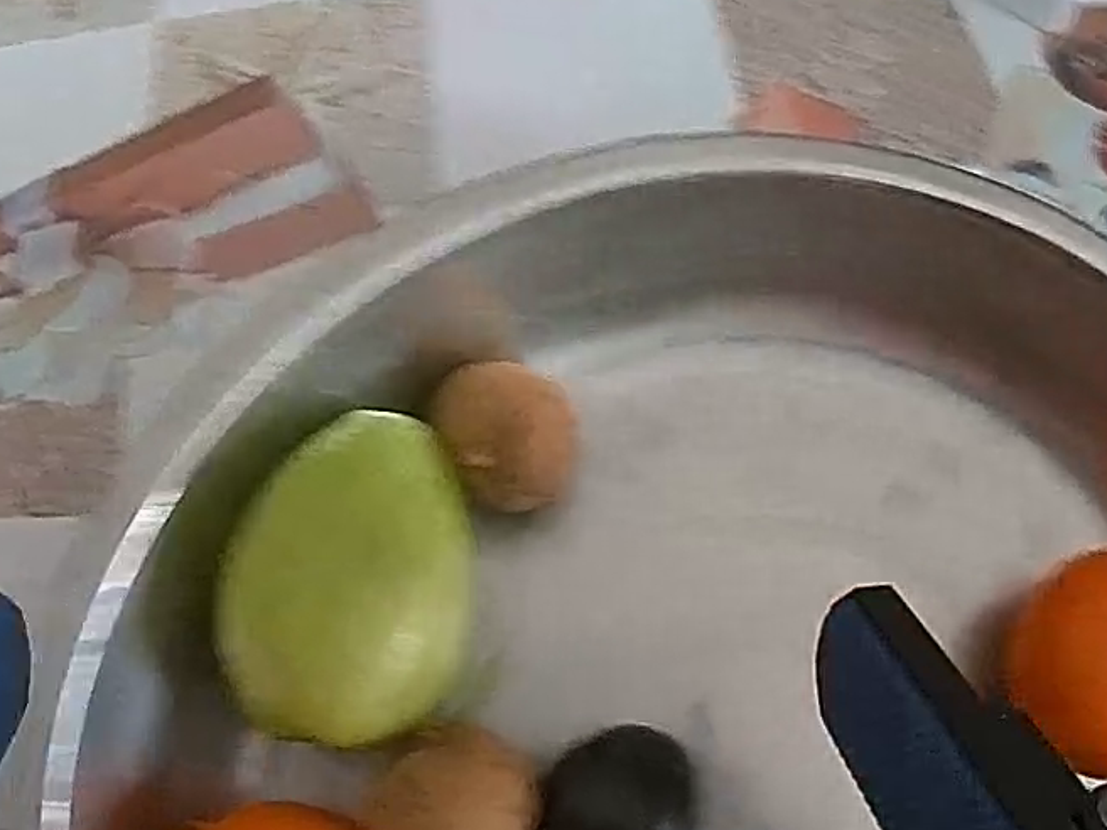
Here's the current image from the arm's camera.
Suppose the image is mirrored across its vertical midline. Is the green fruit @ (350, 564) then right or left of centre?
Answer:
right
If an object at the centre and the green fruit @ (350, 564) were listed from right to left, would the green fruit @ (350, 564) be listed after or before the centre object?
Answer:
after
